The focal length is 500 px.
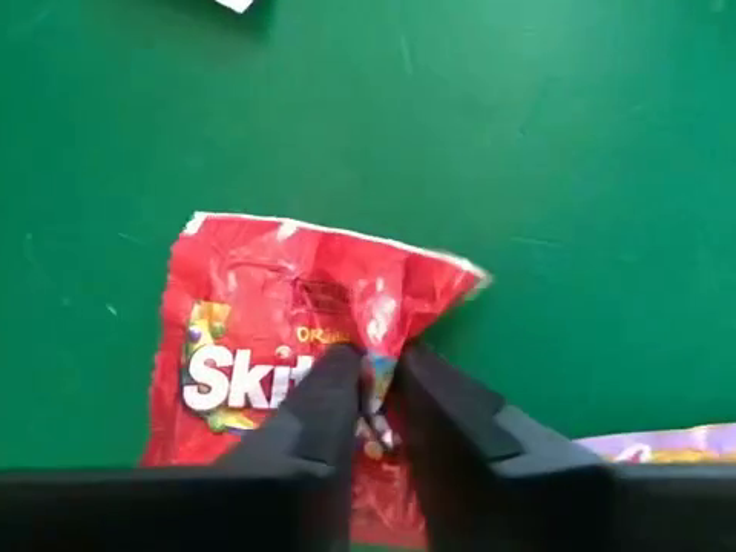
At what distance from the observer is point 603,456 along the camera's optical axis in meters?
0.097

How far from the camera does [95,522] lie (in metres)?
0.034

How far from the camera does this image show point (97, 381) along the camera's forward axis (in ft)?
0.398

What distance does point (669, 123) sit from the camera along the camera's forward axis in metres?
0.103

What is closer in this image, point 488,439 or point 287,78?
point 488,439

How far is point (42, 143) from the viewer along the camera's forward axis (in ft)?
0.423

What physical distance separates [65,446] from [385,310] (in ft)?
0.304

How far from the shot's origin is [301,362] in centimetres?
9.6

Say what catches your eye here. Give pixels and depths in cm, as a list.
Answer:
- red packet [282,321]: 9.7 cm

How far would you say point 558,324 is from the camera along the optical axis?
0.341 ft

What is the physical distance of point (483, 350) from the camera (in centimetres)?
10.6

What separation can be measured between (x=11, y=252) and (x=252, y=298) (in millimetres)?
80

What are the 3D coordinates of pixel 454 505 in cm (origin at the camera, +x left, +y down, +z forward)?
(-1.2, 3.2, 7.0)

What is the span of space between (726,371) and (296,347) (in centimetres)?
8.2

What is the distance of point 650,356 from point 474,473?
57 millimetres

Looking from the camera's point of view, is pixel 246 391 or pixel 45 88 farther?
pixel 45 88

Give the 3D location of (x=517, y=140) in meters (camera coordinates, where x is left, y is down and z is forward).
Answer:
(-0.031, -0.029, 0.108)
